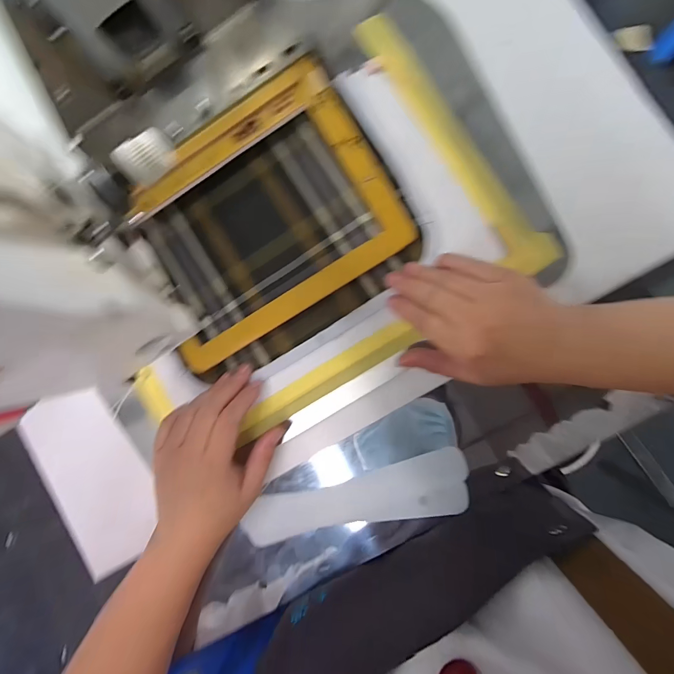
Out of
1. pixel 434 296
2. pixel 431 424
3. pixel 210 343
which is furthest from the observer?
pixel 431 424

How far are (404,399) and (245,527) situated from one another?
0.585 feet

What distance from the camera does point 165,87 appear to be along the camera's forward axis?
11.69 inches

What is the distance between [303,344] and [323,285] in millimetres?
55

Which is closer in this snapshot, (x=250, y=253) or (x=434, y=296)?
(x=434, y=296)

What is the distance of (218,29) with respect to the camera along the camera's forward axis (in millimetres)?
265

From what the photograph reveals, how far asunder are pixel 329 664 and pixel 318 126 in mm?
394

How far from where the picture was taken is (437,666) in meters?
0.203

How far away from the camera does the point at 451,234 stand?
0.274 m

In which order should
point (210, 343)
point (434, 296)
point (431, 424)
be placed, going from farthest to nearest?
point (431, 424) → point (210, 343) → point (434, 296)

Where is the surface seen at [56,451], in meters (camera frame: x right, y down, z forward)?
(-0.258, 0.106, 0.308)

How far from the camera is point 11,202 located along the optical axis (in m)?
0.115

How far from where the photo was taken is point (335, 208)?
28.8cm

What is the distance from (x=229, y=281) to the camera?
0.300 metres

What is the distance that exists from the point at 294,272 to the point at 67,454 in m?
0.270

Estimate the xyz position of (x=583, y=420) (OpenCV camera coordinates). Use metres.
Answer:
(0.273, 0.093, 0.371)

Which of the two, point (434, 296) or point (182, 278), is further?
point (182, 278)

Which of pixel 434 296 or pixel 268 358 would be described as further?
pixel 268 358

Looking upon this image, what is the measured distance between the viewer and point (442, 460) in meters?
0.276

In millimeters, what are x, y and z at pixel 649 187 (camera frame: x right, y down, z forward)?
(241, -115, 258)

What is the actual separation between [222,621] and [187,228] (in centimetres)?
41.2

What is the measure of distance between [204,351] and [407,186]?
0.221 meters

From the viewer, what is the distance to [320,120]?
27.0cm
